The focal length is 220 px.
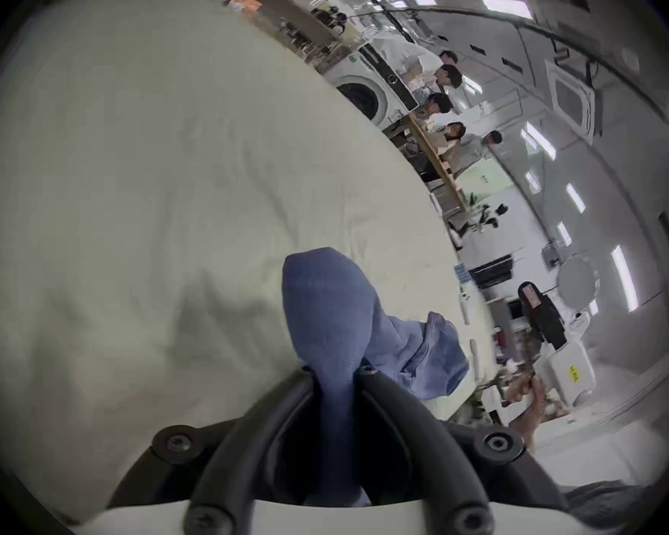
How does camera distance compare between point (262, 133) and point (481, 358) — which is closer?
point (262, 133)

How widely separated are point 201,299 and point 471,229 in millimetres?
4621

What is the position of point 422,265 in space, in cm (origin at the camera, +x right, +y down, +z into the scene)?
(21.4, -0.3, 50.0)

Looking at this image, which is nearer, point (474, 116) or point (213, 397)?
point (213, 397)

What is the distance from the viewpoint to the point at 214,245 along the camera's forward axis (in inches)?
5.84

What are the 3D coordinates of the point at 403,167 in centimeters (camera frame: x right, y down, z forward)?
(30.4, -44.2, 86.0)

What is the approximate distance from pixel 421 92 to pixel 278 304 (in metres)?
2.54

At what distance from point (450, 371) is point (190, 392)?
40.3 cm

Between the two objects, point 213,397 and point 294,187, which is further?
point 294,187

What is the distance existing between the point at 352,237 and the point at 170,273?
0.754 feet

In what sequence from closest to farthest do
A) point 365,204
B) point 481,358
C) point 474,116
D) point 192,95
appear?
1. point 192,95
2. point 365,204
3. point 481,358
4. point 474,116

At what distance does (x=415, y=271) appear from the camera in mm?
450

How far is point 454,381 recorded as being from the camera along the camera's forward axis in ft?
1.12

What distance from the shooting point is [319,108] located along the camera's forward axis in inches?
16.27

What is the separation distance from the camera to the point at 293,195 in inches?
9.28

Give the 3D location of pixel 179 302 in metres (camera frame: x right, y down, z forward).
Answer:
(-0.101, 0.024, 0.117)

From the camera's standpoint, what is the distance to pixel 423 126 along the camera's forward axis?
180.6 cm

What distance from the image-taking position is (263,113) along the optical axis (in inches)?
9.66

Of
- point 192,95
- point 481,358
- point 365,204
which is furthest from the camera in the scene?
point 481,358

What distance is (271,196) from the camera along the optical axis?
0.21 m

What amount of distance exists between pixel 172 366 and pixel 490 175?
6.01m

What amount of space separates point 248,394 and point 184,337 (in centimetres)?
5.8

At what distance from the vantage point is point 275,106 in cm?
27.3
